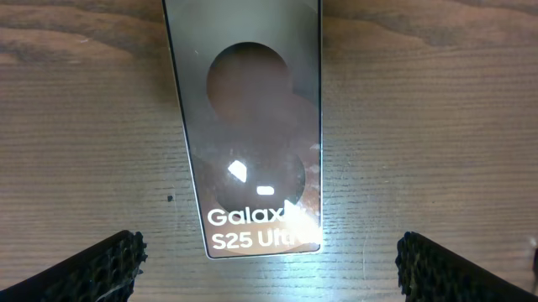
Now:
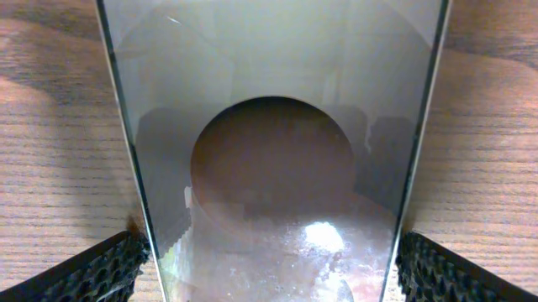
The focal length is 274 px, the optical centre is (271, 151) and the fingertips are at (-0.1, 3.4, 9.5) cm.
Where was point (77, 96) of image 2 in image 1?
[146, 53]
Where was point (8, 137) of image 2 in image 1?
[108, 78]
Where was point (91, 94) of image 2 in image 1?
[153, 52]
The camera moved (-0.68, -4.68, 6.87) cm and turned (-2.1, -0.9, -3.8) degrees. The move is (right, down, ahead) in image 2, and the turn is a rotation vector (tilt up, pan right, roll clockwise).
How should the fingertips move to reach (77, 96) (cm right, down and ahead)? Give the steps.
Same point in image 1: (146, 53)
Lens distortion: small
Without the rotation = (146, 53) rotated by (2.1, 0.9, 3.8) degrees = (157, 34)
Shift in x = 157 - 77 = 80 px
Pixels from centre = 157 - 271 = -114 px
Depth = (focal length × move right - pixels from centre × move ahead) / shift = (274 × (-0.68) - (-114) × 6.87) / 80 = (-186.32 - (-783.18)) / 80 = 596.86 / 80 = 7.5 cm
Right of the camera = (x - centre x) × depth / focal length = (77 - 271) × 7.5 / 274 = -5.3 cm
Down from the camera = (y - centre y) × depth / focal length = (96 - 151) × 7.5 / 274 = -1.5 cm
From the fingertips = (right, down, depth) - fingertips = (-5.3, -1.5, 7.5) - (-0.1, 3.4, 9.5) = (-5.2, -4.9, -2.0) cm
If I closed now, would that point be between the fingertips? no
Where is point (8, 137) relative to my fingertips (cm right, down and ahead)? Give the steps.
Same point in image 1: (108, 78)
Lens distortion: small
Without the rotation = (108, 78) rotated by (2.1, 0.9, 3.8) degrees = (118, 57)
Shift in x = 118 - 8 = 110 px
Pixels from centre = 118 - 271 = -153 px
Depth = (focal length × move right - pixels from centre × move ahead) / shift = (274 × (-0.68) - (-153) × 6.87) / 110 = (-186.32 - (-1051.11)) / 110 = 864.79 / 110 = 7.9 cm
Right of the camera = (x - centre x) × depth / focal length = (8 - 271) × 7.9 / 274 = -7.6 cm
Down from the camera = (y - centre y) × depth / focal length = (137 - 151) × 7.9 / 274 = -0.4 cm
From the fingertips = (right, down, depth) - fingertips = (-7.6, -0.4, 7.9) - (-0.1, 3.4, 9.5) = (-7.5, -3.8, -1.6) cm
If I closed now, would that point be between the fingertips? no
